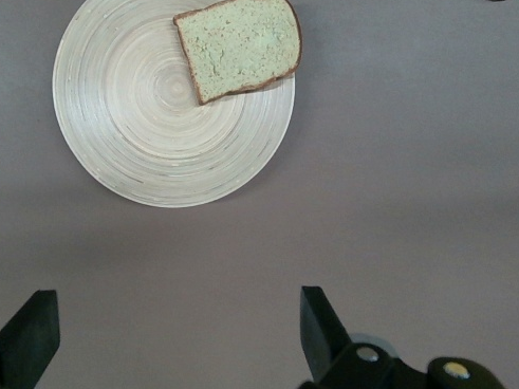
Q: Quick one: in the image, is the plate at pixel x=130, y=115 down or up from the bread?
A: down
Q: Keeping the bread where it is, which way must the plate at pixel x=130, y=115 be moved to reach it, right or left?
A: right
